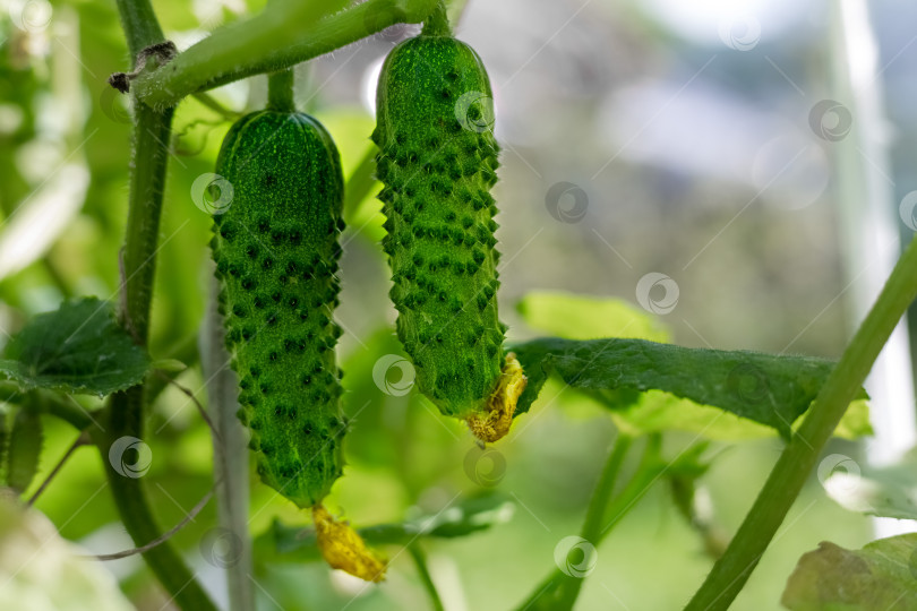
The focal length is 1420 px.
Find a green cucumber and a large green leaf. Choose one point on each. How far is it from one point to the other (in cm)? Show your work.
Green cucumber: at (440, 220), depth ≈ 34.6 cm
Large green leaf: at (646, 403), depth ≈ 39.5 cm
Offset in the image plane ≈ 7.4 cm
Depth offset = 39.5 − 34.6 = 4.9 cm
Straight-line distance = √(offset in the image plane² + depth offset²) = √(7.4² + 4.9²) = 8.9 cm
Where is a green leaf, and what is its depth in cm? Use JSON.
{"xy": [678, 376], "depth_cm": 32.9}
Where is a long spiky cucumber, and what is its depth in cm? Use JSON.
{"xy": [286, 310], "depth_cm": 35.4}
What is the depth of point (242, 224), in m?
0.36
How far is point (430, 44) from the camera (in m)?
0.35
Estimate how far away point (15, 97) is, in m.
0.52
